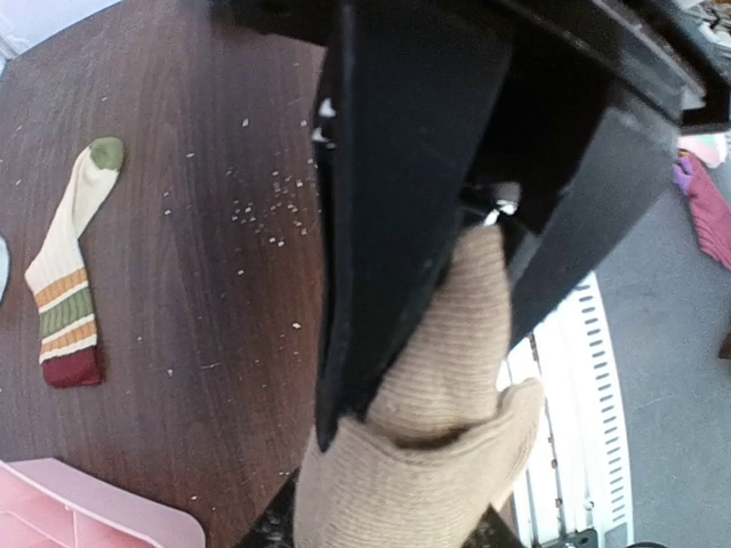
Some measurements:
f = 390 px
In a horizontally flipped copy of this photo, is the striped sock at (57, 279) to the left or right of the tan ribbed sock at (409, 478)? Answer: right
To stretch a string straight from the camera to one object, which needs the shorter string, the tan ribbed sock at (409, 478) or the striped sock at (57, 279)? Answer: the tan ribbed sock
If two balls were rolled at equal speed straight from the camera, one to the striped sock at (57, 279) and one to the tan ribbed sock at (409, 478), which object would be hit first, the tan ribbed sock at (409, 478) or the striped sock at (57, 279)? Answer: the tan ribbed sock
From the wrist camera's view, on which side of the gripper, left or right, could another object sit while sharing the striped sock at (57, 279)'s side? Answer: left
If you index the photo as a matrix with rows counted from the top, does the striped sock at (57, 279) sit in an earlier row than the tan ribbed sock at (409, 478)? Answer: yes
